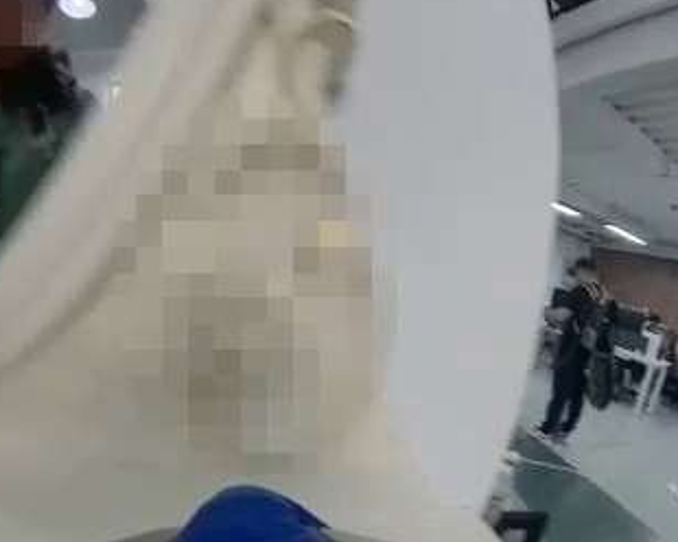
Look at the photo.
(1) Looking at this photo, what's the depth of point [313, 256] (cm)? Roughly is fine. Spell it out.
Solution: twenty centimetres
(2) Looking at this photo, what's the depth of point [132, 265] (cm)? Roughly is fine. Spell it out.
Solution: sixteen centimetres
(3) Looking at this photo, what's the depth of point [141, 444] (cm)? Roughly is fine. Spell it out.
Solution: seventeen centimetres
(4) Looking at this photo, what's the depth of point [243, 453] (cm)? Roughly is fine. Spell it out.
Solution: eighteen centimetres
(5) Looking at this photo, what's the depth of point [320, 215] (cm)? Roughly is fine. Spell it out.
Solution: twenty centimetres
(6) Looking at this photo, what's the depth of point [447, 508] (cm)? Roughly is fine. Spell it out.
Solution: twenty-nine centimetres
